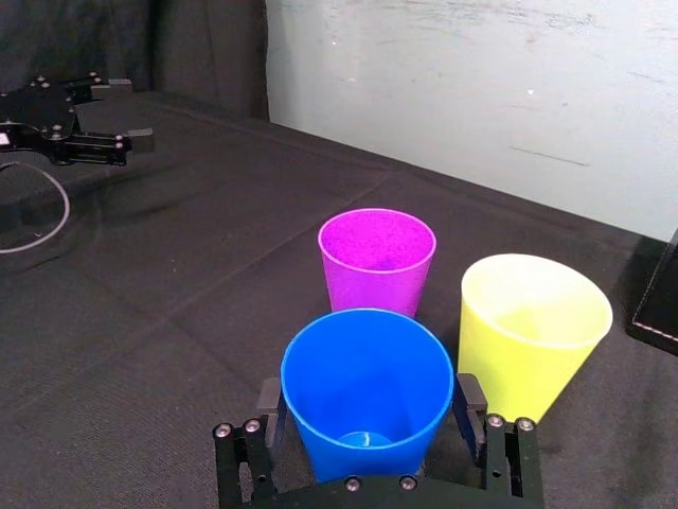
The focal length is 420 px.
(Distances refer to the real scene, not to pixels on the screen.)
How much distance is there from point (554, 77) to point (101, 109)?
71.2cm

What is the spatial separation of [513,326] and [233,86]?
70.8 cm

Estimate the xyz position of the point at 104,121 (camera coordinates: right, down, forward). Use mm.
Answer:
(-371, -217, 643)

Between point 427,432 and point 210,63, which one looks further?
point 210,63

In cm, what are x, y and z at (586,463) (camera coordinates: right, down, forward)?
(12.2, 10.2, 20.8)

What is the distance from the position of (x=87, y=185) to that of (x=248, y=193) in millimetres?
186

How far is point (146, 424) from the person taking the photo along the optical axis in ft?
0.74

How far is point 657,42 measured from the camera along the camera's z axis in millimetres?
505

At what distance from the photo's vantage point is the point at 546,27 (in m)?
0.57

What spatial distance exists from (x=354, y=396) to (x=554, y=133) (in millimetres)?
592

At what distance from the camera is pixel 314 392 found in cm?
18.2

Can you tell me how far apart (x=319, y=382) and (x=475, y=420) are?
66 millimetres

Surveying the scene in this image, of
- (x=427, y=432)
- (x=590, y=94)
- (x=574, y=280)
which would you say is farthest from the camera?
(x=590, y=94)

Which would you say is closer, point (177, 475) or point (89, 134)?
point (177, 475)

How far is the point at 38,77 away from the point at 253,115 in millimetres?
481

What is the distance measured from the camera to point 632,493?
19.7cm

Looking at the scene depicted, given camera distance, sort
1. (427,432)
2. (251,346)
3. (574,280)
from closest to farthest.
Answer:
(427,432)
(574,280)
(251,346)

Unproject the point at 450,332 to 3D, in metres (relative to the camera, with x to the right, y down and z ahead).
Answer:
(0.073, 0.048, 0.283)

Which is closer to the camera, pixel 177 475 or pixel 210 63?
pixel 177 475

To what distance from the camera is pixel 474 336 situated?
18.8 cm

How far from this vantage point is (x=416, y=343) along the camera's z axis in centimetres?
17.2

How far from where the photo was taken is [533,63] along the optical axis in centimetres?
60.2

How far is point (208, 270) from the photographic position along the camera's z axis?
337 millimetres
